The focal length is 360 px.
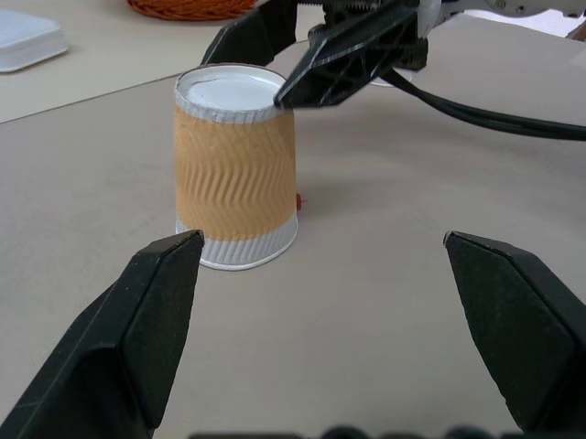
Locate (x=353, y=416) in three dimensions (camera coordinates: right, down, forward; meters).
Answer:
(0.024, 0.077, 0.141)

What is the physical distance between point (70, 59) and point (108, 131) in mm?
166

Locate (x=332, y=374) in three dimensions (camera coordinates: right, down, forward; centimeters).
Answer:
(1.7, 6.5, 15.3)

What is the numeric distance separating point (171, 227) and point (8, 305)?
0.279ft

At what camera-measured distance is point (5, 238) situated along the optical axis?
0.647 feet

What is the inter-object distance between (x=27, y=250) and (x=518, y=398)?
0.738ft

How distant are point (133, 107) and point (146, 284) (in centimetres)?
29.2

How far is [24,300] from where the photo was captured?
6.70 inches

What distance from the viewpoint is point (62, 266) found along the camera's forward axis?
18.6 cm

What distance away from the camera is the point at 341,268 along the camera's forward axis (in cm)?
19.8

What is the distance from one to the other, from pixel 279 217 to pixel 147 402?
13.6 centimetres

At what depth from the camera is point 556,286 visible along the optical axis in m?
0.07

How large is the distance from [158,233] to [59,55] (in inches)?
12.35

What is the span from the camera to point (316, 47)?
0.15 meters

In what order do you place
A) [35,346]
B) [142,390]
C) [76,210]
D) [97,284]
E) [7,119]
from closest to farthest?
[142,390] < [35,346] < [97,284] < [76,210] < [7,119]

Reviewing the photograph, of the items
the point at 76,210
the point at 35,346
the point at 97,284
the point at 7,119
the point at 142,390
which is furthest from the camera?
the point at 7,119

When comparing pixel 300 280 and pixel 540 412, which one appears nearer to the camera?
pixel 540 412

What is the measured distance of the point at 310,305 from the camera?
179mm

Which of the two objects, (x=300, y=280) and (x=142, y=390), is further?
(x=300, y=280)

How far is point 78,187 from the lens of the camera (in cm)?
23.2

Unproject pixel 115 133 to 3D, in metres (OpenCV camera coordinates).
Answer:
(-0.140, -0.070, 0.283)

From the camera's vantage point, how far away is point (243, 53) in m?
0.20

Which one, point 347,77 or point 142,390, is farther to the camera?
point 347,77
